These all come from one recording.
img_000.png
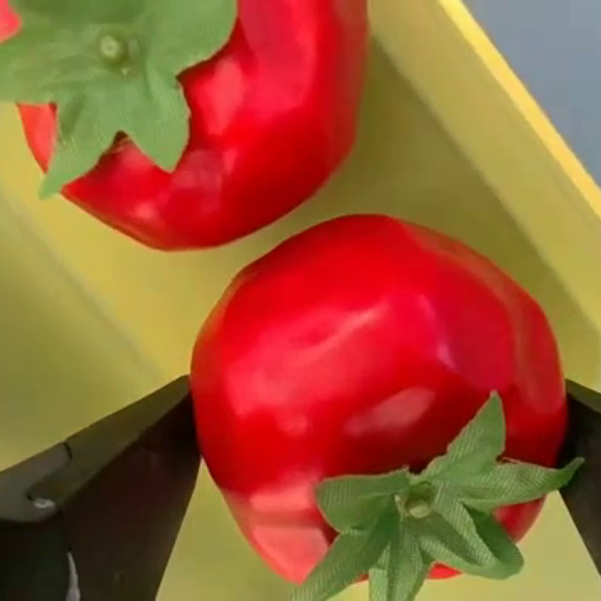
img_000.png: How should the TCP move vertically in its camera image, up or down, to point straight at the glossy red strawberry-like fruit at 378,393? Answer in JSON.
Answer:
{"answer": "up"}
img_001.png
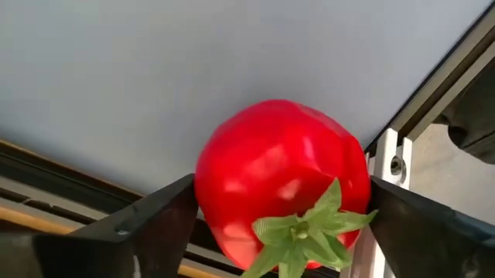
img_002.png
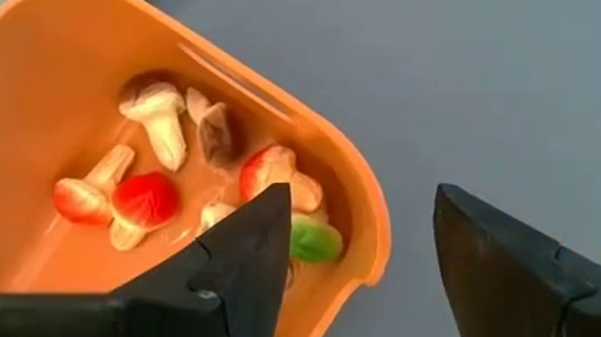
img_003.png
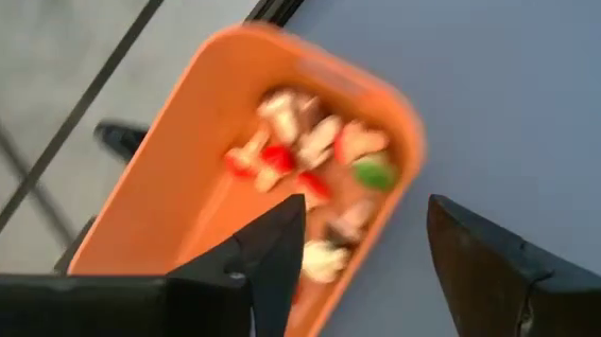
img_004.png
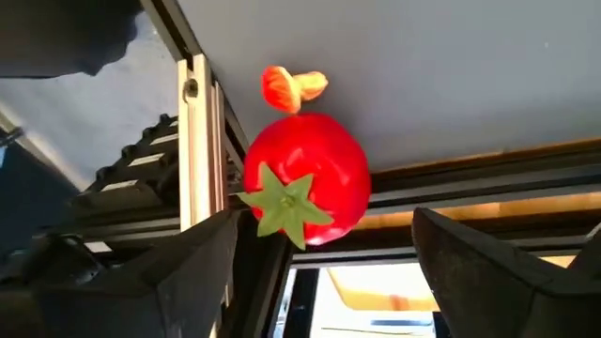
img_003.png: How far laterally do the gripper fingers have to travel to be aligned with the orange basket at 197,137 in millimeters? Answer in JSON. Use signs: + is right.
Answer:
{"right_mm": -105}
